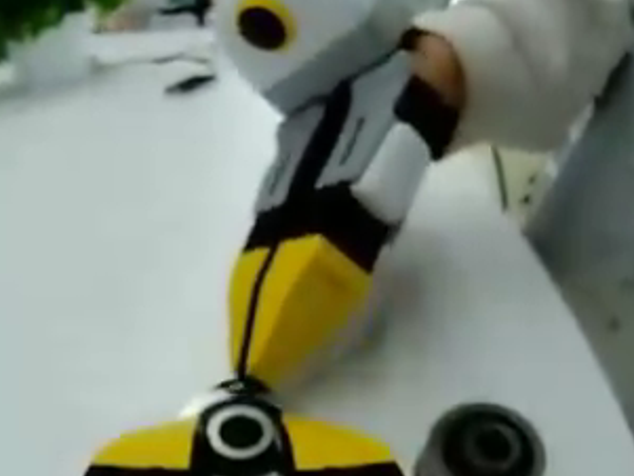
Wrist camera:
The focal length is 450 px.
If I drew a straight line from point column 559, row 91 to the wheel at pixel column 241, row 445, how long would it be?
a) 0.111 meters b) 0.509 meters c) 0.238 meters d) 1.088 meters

c

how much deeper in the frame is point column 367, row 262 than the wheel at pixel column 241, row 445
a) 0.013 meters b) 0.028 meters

b

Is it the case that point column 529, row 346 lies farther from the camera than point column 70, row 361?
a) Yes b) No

a

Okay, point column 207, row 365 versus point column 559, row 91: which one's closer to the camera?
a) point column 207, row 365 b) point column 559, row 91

a

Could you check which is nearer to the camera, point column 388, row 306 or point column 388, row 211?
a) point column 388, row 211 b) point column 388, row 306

a

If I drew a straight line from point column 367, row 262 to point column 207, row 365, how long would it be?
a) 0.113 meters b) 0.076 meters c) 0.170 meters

b

